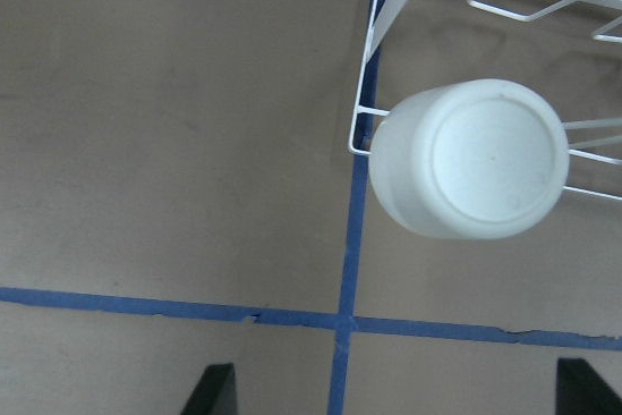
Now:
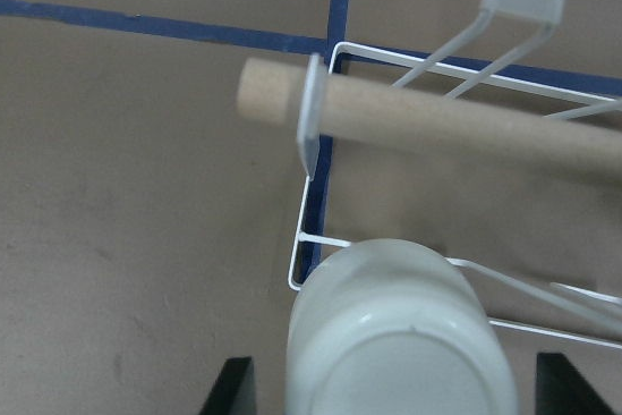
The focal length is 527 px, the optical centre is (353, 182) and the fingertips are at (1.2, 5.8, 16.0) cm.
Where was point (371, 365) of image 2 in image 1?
[472, 121]
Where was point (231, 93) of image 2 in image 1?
out of view
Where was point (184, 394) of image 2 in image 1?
[263, 241]
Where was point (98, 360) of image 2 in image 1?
[190, 213]
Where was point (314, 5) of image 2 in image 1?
out of view
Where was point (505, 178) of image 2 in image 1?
[523, 64]
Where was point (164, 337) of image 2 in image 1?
[245, 195]
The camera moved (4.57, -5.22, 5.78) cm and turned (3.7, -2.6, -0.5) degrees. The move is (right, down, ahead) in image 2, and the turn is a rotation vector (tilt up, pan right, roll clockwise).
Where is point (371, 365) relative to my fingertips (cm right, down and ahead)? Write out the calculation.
In image 1: (472, 121)
Lens distortion: small
Without the rotation = (472, 121) rotated by (-3.7, 2.6, 0.5) degrees = (497, 156)
Disparity in y = 156 − 365 = -209 px
Pixels from centre = 156 − 182 = -26 px
Depth = (focal length × move down − pixels from centre × move ahead) ÷ disparity = (527 × (-5.22) − (-26) × 5.78) ÷ (-209) = (-2750.94 − (-150.28)) ÷ (-209) = -2600.66 ÷ (-209) = 12.4 cm
Right of the camera = (x − centre x) × depth ÷ focal length = (371 − 353) × 12.4 ÷ 527 = 0.4 cm
Down from the camera = (y − centre y) × depth ÷ focal length = (365 − 182) × 12.4 ÷ 527 = 4.3 cm
Offset = (right, down, depth) − fingertips = (0.4, 4.3, 12.4) − (1.2, 5.8, 16.0) = (-0.8, -1.5, -3.6) cm
Between the fingers? no
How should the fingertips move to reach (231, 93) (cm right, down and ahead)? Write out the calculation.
In image 1: out of view, so can't triangulate
Depth ≈ 28.5 cm
Right of the camera = (x − centre x) × depth ÷ focal length = (231 − 353) × 28.5 ÷ 527 = -6.6 cm
Down from the camera = (y − centre y) × depth ÷ focal length = (93 − 182) × 28.5 ÷ 527 = -4.8 cm
Offset = (right, down, depth) − fingertips = (-6.6, -4.8, 28.5) − (1.2, 5.8, 16.0) = (-7.8, -10.6, 12.5) cm
Between the fingers? no
